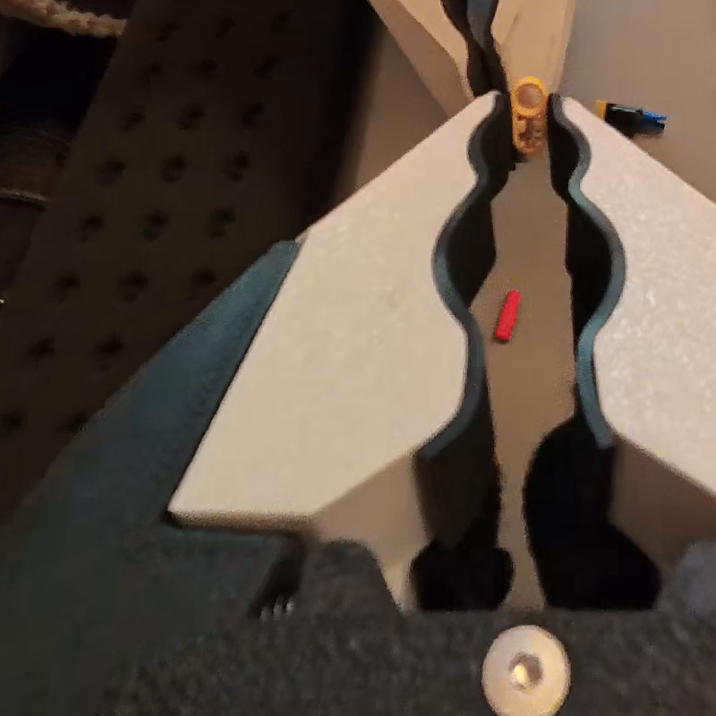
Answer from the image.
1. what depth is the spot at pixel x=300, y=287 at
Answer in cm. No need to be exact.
roughly 9 centimetres
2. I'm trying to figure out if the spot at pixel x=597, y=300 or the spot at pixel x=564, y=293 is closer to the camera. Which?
the spot at pixel x=597, y=300
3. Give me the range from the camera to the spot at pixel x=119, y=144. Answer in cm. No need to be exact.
roughly 27 centimetres
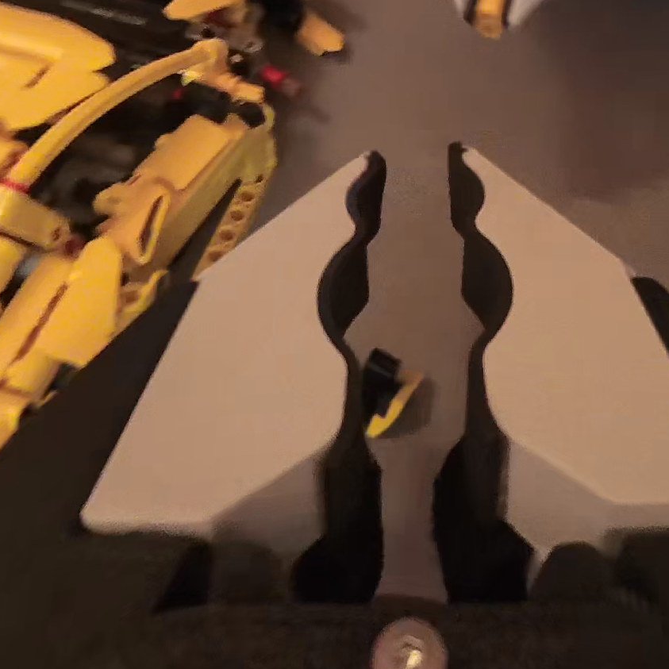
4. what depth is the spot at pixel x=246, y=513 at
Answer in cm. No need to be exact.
roughly 7 centimetres
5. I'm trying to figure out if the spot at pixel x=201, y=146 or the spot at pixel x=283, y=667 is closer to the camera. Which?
the spot at pixel x=283, y=667
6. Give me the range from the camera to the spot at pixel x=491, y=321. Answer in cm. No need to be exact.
roughly 10 centimetres
